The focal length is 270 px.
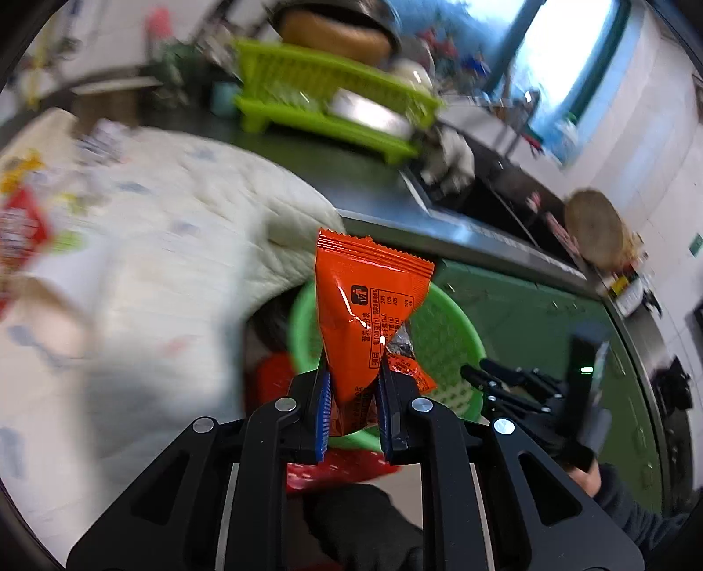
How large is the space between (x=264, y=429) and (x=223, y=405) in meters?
0.11

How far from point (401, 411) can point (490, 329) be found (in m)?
0.73

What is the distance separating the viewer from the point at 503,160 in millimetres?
779

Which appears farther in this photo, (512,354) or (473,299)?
(512,354)

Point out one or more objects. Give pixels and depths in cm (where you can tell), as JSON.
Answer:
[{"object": "green mesh basket", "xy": [448, 338]}, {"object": "orange snack wrapper", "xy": [365, 316], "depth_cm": 9.6}]

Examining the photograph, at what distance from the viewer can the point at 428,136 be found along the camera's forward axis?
0.44 meters

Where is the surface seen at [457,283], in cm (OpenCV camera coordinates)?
(19.8, 0.0, 49.4)

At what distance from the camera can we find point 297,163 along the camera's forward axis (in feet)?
1.28

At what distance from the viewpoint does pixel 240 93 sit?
372 mm

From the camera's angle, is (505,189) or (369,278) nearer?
(369,278)

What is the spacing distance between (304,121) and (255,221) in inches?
10.58

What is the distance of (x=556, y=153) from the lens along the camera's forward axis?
841 mm

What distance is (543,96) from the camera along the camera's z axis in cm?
76.2

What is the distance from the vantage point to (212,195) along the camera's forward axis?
0.25m

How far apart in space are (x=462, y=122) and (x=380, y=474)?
1002 millimetres

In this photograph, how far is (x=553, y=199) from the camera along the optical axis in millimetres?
977

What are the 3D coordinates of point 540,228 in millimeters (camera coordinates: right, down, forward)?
(697, -207, 823)

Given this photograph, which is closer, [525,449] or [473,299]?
[525,449]
